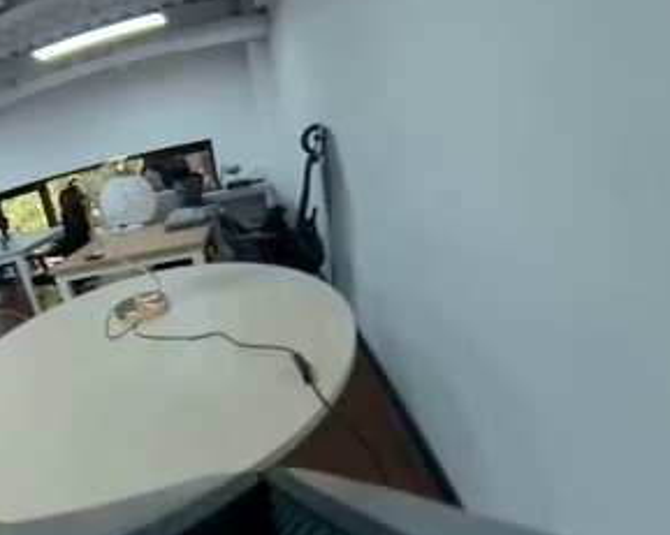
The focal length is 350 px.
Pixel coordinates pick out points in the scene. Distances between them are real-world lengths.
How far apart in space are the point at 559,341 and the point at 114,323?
975 millimetres

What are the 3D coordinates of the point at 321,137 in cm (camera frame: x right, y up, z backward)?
(-6.6, 74.4, -198.9)

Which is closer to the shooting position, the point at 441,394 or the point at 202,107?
the point at 441,394

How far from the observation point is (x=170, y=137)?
380.0 centimetres

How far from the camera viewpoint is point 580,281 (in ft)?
1.80

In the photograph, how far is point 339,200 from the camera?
6.226ft

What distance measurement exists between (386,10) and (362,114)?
16.83 inches

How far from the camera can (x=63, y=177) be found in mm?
3636

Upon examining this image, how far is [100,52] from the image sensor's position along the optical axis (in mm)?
2860

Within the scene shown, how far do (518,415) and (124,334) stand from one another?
2.983 feet

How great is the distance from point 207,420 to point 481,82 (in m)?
0.82

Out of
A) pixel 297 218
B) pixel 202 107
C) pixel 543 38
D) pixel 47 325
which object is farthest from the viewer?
pixel 202 107

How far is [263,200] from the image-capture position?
359.0cm

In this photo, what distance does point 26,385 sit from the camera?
1.667 ft

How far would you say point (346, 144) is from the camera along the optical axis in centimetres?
162.3

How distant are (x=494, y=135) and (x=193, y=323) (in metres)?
0.76

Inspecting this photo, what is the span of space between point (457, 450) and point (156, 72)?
4.51 metres

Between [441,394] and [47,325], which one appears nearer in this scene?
[47,325]

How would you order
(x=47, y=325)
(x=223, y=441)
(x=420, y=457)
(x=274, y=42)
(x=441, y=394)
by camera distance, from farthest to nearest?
(x=274, y=42)
(x=420, y=457)
(x=441, y=394)
(x=47, y=325)
(x=223, y=441)

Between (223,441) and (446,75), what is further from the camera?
(446,75)

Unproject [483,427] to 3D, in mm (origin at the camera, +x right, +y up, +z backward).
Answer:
(398, -402, -847)

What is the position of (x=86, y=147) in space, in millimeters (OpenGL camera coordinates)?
(-2950, 1578, -3568)

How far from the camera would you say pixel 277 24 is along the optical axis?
2.66 metres
